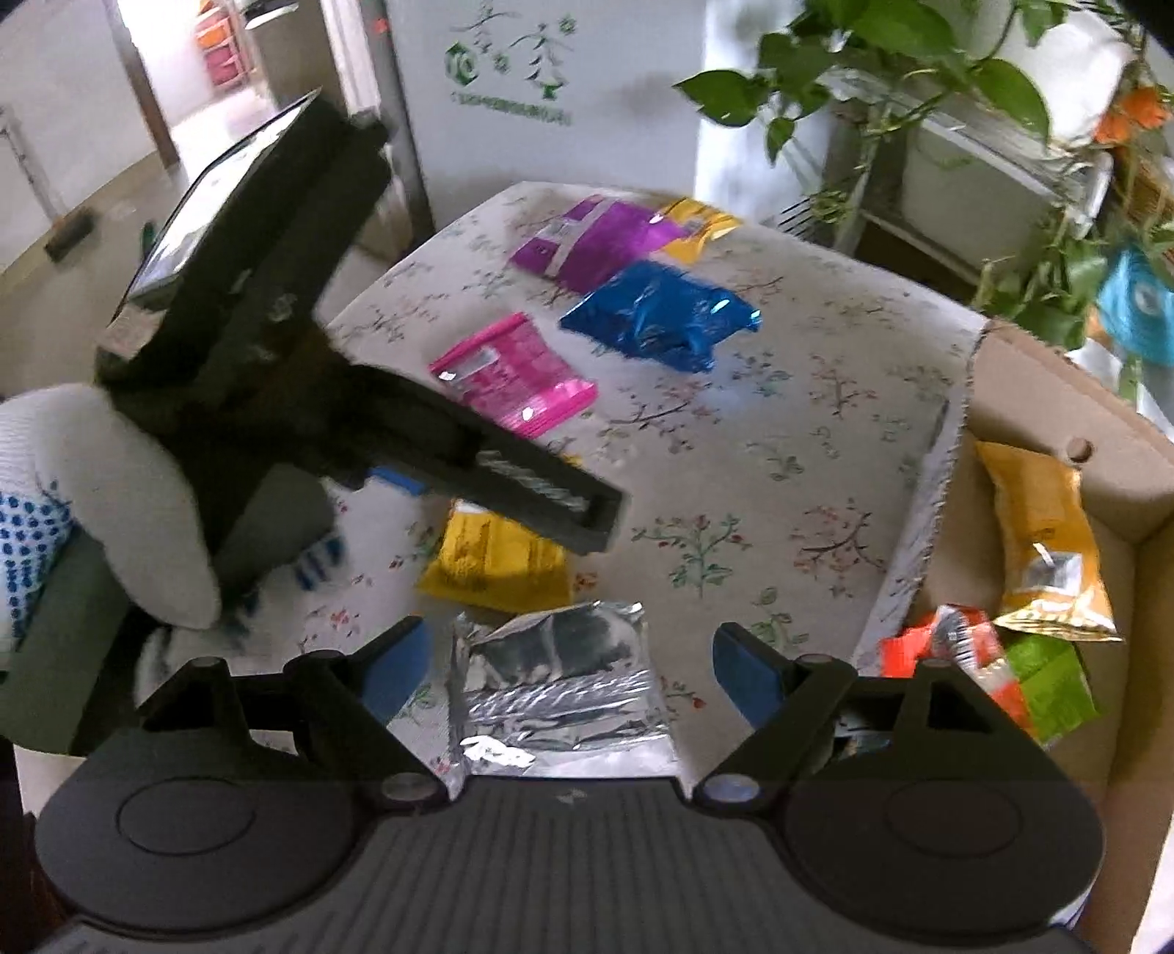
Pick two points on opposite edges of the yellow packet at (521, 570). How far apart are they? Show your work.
Real span ≈ 6.2 cm
Edges: (438, 548), (573, 585)
Span in the image = √((573 − 438)² + (585 − 548)²) = 140 px
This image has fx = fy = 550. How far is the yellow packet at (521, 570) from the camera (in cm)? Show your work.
Distance = focal length × real span ÷ span in the image = 550 × 6.2 ÷ 140 = 24.4 cm
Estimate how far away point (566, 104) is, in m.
0.430
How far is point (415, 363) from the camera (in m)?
0.326
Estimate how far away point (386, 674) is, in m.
0.099
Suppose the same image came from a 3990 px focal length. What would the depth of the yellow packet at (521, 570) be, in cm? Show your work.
Distance = focal length × real span ÷ span in the image = 3990 × 6.2 ÷ 140 = 176.7 cm
